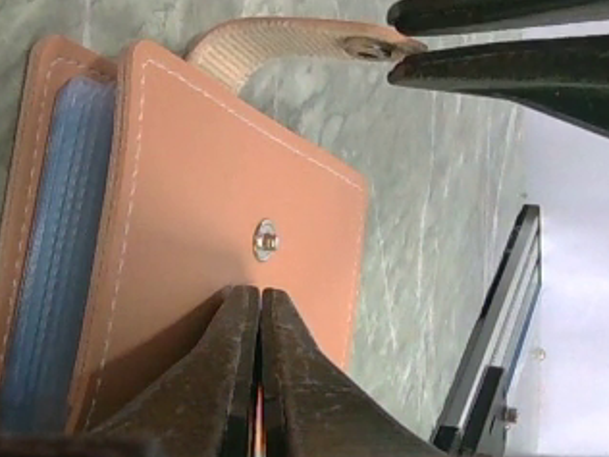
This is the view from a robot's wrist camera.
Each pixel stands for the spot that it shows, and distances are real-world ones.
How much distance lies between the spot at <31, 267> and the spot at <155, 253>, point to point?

2.0 cm

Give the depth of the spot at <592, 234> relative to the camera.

64.4 cm

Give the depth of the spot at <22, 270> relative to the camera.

12.1 cm

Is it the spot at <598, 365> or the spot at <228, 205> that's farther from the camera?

the spot at <598, 365>

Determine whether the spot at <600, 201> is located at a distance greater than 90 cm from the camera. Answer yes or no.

no

